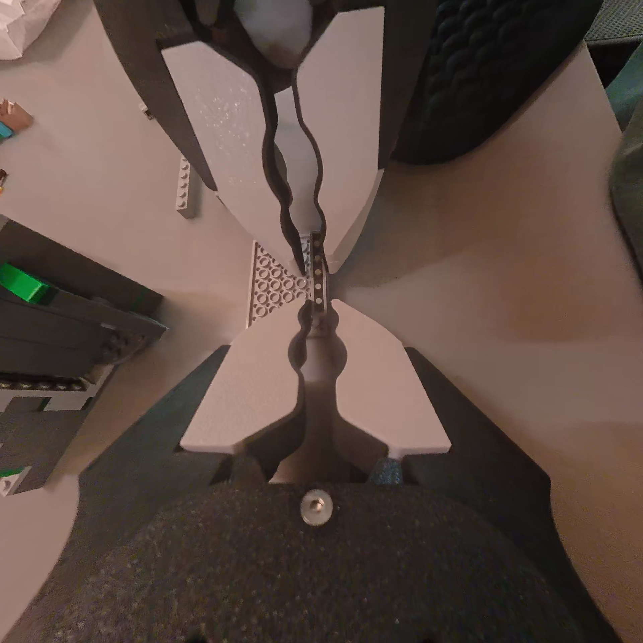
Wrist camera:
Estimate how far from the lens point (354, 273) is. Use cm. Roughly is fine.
Approximately 16 cm.
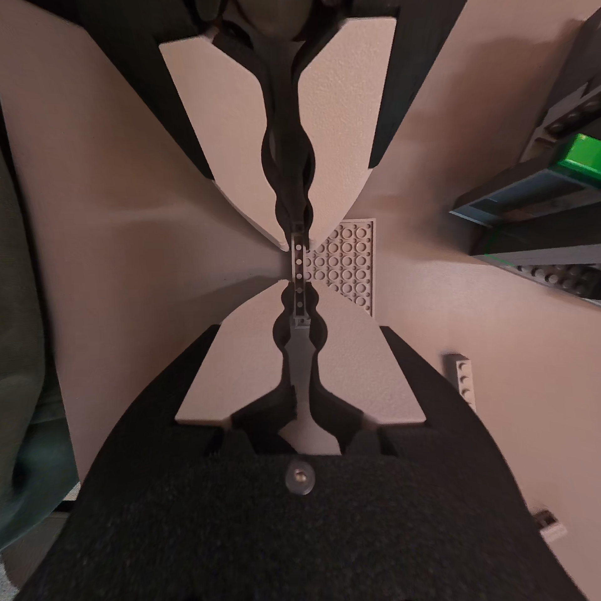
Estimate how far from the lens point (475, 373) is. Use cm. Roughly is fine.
Approximately 16 cm.
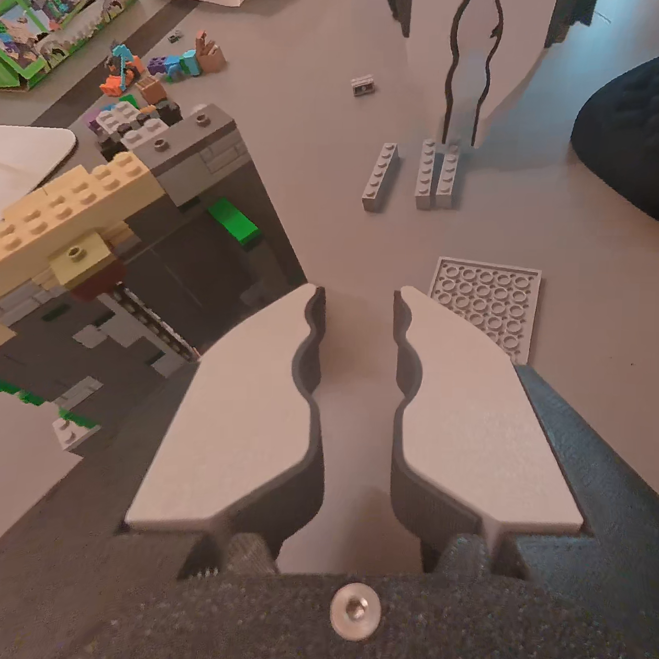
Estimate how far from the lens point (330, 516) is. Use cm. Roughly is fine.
Approximately 16 cm.
